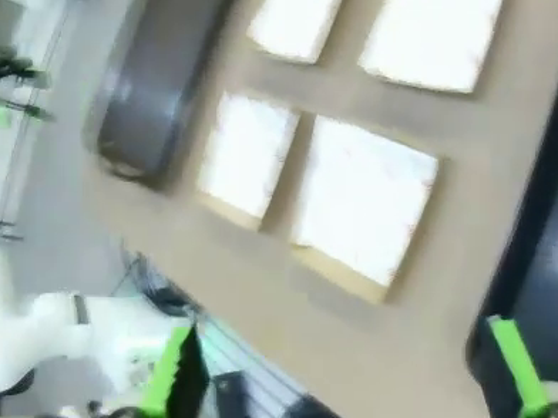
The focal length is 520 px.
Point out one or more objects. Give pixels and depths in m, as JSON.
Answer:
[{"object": "brown tray", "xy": [160, 53], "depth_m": 0.824}]

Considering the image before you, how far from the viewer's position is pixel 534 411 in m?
0.09

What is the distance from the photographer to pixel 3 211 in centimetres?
376.1

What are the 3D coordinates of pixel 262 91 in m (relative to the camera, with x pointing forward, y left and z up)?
(0.632, 0.022, 0.146)

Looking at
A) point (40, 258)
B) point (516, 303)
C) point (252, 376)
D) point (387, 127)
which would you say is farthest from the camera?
point (40, 258)

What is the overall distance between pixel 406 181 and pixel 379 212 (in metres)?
0.04

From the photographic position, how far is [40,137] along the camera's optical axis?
11.851 ft

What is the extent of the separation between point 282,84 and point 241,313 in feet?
0.91

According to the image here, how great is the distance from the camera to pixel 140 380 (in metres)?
0.89

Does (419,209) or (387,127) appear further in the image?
(387,127)

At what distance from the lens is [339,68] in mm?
548

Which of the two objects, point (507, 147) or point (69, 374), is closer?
point (507, 147)

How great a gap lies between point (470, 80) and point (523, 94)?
51 millimetres

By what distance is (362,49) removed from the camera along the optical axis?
529 millimetres

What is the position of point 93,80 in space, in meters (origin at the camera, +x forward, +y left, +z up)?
(3.052, 1.184, 0.796)

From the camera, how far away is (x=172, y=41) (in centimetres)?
79.9

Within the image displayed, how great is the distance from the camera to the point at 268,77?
0.63 m

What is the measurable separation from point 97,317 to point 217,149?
394 millimetres
